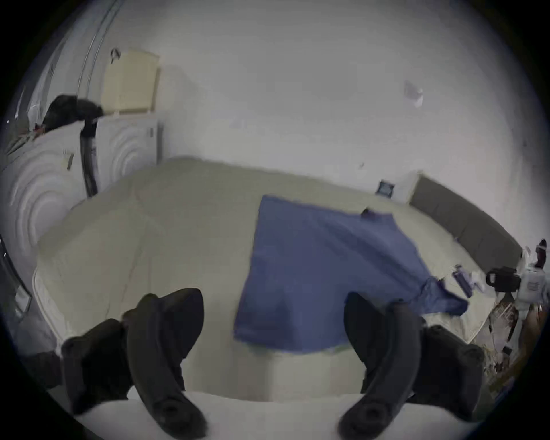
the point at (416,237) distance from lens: 619 mm.
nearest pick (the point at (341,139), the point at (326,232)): The point at (326,232).
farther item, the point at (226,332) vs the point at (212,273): The point at (212,273).
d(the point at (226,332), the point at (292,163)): 1098 mm.
